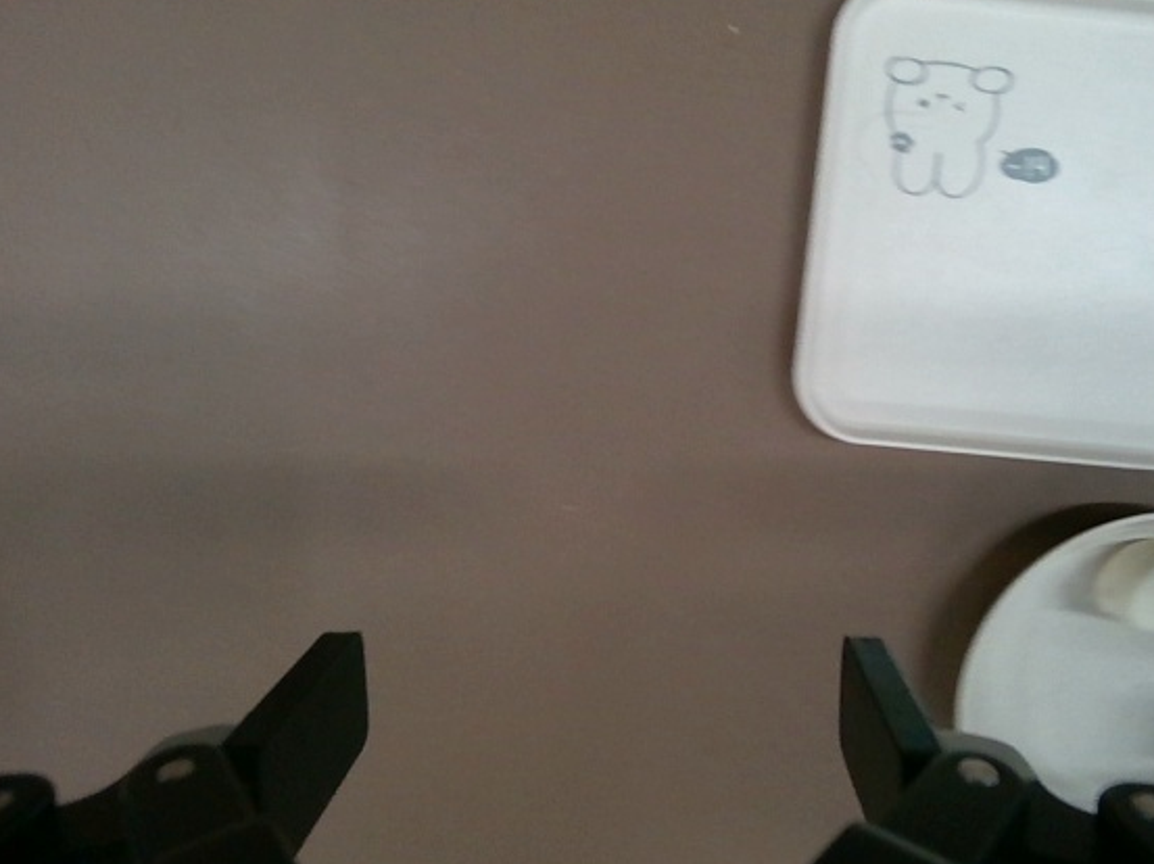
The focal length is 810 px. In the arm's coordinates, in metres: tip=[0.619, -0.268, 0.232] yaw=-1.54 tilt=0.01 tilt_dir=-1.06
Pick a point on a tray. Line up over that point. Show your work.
Tray: pixel (1065, 224)
Where the gripper would land: (627, 464)
Error right in the image ~ 0.214 m
Error up in the image ~ 0.114 m
Image right, in the arm's axes = (cos(yaw), sin(yaw)) = (cos(-1.54), sin(-1.54)) = (0.031, -1.000)
Image up, in the arm's axes = (-sin(yaw), cos(yaw)) = (1.000, 0.031)
Move = error right * image right + error up * image up = 0.214 * (0.031, -1.000) + 0.114 * (1.000, 0.031) = (0.121, -0.210) m
New position = tip + move = (0.619, -0.268) + (0.121, -0.210) = (0.740, -0.478) m
Distance to move = sqrt(0.121**2 + (-0.210)**2) = 0.242 m
Already lined up (within 0.02 m)? 0.242 >= 0.02, so no
